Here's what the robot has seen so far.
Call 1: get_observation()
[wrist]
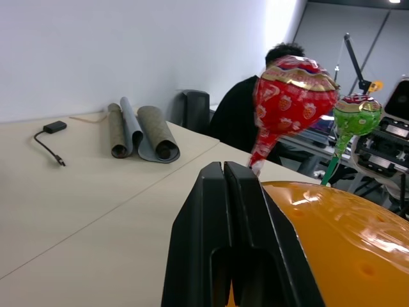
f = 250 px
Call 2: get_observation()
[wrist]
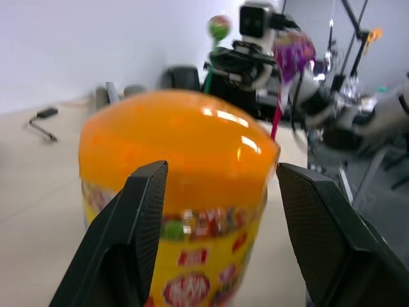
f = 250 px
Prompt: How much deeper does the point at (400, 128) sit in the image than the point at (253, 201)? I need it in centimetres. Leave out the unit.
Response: 23.9

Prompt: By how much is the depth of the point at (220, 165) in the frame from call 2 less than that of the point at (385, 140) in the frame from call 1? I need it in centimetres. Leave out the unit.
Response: 11.2

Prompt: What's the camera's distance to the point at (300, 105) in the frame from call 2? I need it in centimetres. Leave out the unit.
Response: 41.4

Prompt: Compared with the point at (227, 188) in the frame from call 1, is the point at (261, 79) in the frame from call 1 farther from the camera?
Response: Yep.

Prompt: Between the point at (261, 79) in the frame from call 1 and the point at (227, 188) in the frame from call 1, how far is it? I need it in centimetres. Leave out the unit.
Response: 11.1

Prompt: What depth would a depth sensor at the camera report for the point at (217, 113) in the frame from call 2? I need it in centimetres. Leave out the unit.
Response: 15.9

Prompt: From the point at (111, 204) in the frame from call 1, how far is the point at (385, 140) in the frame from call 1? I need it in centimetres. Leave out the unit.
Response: 38.0

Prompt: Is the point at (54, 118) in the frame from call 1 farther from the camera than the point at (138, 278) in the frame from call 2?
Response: Yep.

